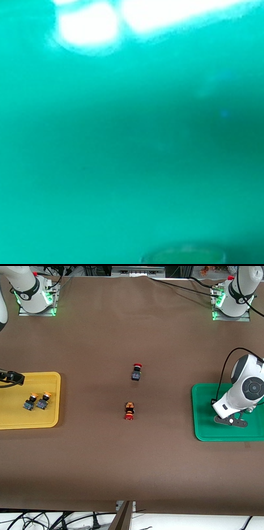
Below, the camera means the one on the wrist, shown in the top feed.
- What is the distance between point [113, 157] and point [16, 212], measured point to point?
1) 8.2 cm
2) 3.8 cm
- 2
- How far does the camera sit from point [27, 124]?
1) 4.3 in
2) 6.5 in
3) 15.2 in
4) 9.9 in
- 2
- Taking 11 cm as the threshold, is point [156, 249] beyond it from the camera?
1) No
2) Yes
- 2
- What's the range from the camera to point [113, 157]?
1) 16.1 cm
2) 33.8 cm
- 1
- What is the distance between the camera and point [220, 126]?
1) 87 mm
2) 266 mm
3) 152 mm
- 3
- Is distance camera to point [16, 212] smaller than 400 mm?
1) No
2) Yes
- 2
